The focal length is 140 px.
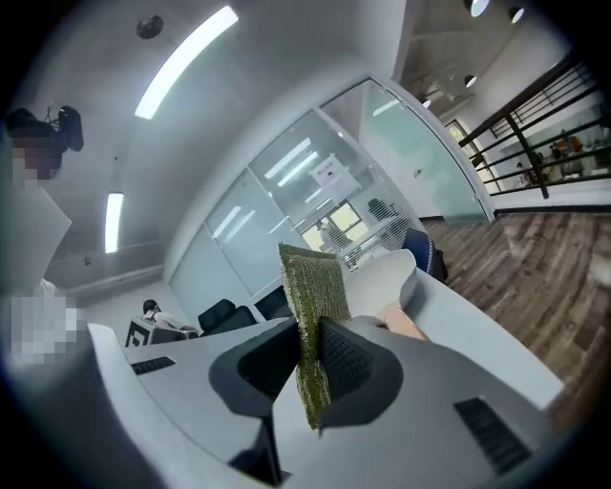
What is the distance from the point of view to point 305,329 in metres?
0.10

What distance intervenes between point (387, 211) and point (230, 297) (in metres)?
2.38

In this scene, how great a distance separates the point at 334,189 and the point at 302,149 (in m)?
0.62

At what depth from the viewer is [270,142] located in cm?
153.4

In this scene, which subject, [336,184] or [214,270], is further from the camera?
[214,270]

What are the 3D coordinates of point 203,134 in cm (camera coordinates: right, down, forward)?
(-142.4, -151.6, 141.2)

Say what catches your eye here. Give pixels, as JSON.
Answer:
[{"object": "flat green mesh scrubber", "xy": [309, 276]}]

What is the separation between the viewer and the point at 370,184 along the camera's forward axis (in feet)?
4.54

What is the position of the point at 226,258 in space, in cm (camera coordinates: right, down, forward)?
(-117.0, 17.8, 189.8)

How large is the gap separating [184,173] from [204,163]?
37.3 centimetres

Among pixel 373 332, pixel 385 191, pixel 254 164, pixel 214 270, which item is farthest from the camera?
pixel 214 270

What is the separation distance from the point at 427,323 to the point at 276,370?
0.965 ft

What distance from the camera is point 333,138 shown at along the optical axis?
139.4cm

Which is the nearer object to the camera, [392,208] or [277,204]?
[392,208]

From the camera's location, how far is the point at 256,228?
1731mm

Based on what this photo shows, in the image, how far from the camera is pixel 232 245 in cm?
185.2

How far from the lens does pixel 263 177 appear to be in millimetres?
1627

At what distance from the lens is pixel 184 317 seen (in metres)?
2.42
